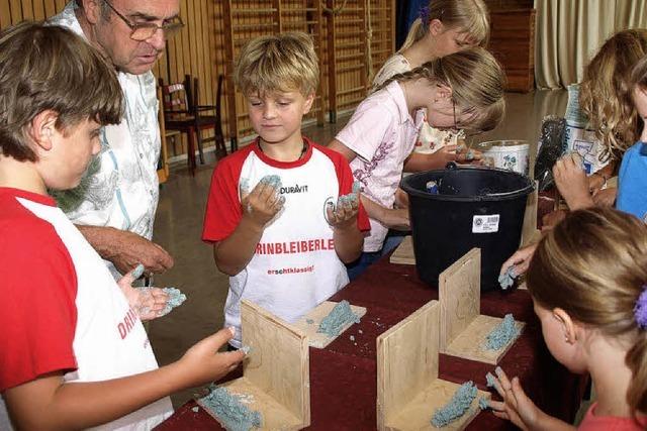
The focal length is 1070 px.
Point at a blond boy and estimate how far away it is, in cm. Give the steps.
Pixel: (281, 193)
Opposite edges: (278, 35), (287, 320)
Span in pixels = √((287 - 278)² + (320 - 35)²) = 285 px
Actual span ≈ 73.2 cm
Distance = focal length × actual span / span in pixels = 1070 × 73.2 / 285 = 274.8 cm
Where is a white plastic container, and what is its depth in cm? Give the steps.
Pixel: (505, 154)
Opposite edges: (472, 145), (528, 159)
Span in pixels = √((528 - 472)² + (159 - 145)²) = 58 px
Actual span ≈ 16.8 cm
Distance = focal length × actual span / span in pixels = 1070 × 16.8 / 58 = 309.9 cm
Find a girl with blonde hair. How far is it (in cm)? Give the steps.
Pixel: (399, 128)
Opposite edges: (351, 276), (482, 49)
Span in pixels = √((482 - 351)² + (276 - 49)²) = 262 px
Actual span ≈ 73.3 cm
Distance = focal length × actual span / span in pixels = 1070 × 73.3 / 262 = 299.4 cm
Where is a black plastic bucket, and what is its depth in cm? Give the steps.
Pixel: (466, 218)
Opposite edges: (413, 240), (532, 190)
Span in pixels = √((532 - 413)² + (240 - 190)²) = 129 px
Actual span ≈ 31.5 cm
Distance = focal length × actual span / span in pixels = 1070 × 31.5 / 129 = 261.3 cm
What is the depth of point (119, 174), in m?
2.642
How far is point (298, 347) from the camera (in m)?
2.164
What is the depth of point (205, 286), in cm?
463.7
